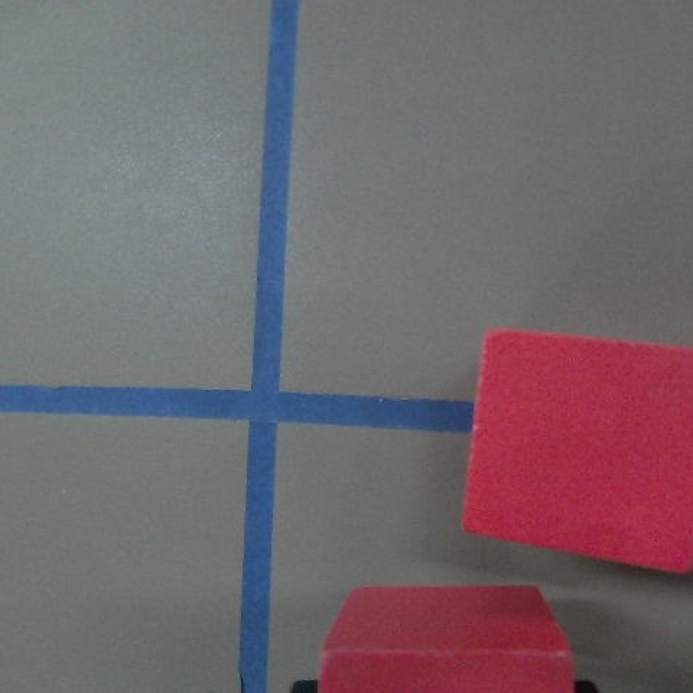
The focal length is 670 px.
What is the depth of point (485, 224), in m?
0.209
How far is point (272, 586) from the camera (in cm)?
22.0
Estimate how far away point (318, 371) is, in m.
0.220
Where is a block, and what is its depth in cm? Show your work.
Pixel: (589, 448)
Edges: (577, 552), (599, 340)
Apparent size = sqrt((599 - 577)^2 + (552 - 340)^2) = 213 px
Actual size ≈ 4.8 cm
Distance = focal length * actual size / apparent size = 670 * 4.8 / 213 = 15.1 cm
